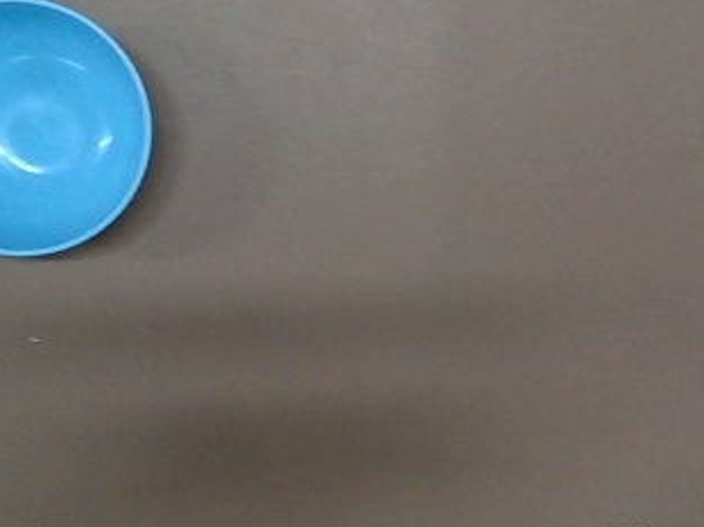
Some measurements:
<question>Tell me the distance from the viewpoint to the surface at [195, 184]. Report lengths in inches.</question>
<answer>Approx. 21 in</answer>
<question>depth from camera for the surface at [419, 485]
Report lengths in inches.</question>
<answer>Approx. 22 in</answer>
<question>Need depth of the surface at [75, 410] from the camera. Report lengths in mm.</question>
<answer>Approx. 539 mm</answer>
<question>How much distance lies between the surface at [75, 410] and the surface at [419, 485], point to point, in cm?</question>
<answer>Approx. 22 cm</answer>
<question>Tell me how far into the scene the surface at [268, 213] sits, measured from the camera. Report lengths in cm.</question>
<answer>Approx. 53 cm</answer>
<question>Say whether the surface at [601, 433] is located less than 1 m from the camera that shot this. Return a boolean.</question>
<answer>True</answer>
